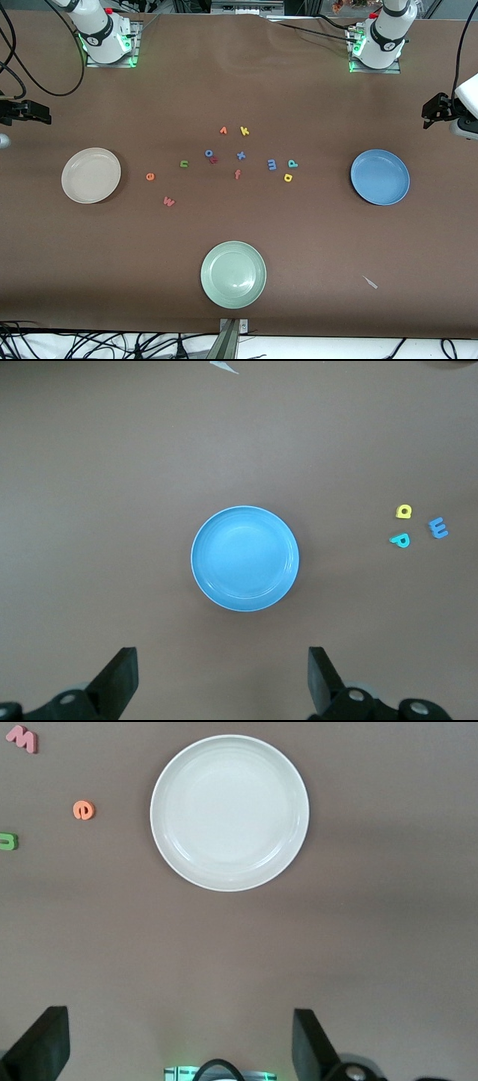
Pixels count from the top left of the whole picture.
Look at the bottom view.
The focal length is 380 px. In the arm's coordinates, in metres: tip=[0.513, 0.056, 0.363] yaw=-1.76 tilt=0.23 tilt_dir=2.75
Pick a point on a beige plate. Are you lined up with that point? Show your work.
Beige plate: at (228, 812)
Going straight down, the gripper lands at: (210, 831)
Offset right in the picture ≈ 0.024 m
Offset up in the picture ≈ 0.026 m
Picture right, in the arm's axes = (cos(yaw), sin(yaw)) = (cos(-1.76), sin(-1.76)) = (-0.188, -0.982)
Picture up, in the arm's axes = (-sin(yaw), cos(yaw)) = (0.982, -0.188)
Move = offset right × picture right + offset up × picture up = 0.024 × (-0.188, -0.982) + 0.026 × (0.982, -0.188) = (0.021, -0.028) m
New position = tip + move = (0.513, 0.056) + (0.021, -0.028) = (0.534, 0.028) m
Distance to move = √(0.021² + (-0.028)²) = 0.035 m
Lined up (within 0.02 m)? 0.035 ≥ 0.02, so no
